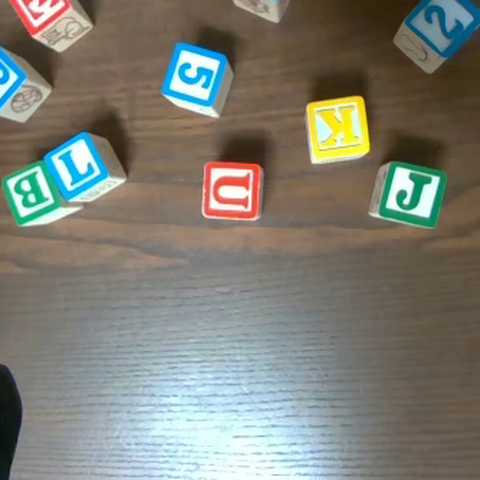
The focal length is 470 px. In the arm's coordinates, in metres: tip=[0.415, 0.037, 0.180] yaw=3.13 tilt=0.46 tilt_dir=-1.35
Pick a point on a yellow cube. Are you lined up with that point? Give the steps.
Yellow cube: at (337, 115)
Spot straight below the gripper: (275, 284)
Gap right in the image: about 0.034 m
Gap up in the image: about 0.093 m
Image right, in the arm's axes = (cos(yaw), sin(yaw)) = (cos(3.13), sin(3.13)) = (-1.000, 0.012)
Image up, in the arm's axes = (-sin(yaw), cos(yaw)) = (-0.012, -1.000)
Move = gap right * image right + gap up * image up = 0.034 * (-1.000, 0.012) + 0.093 * (-0.012, -1.000) = (-0.035, -0.093) m
New position = tip + move = (0.415, 0.037) + (-0.035, -0.093) = (0.380, -0.056) m
Length of the move = sqrt((-0.035)^2 + (-0.093)^2) = 0.099 m
Lined up (within 0.02 m)? 0.099 >= 0.02, so no
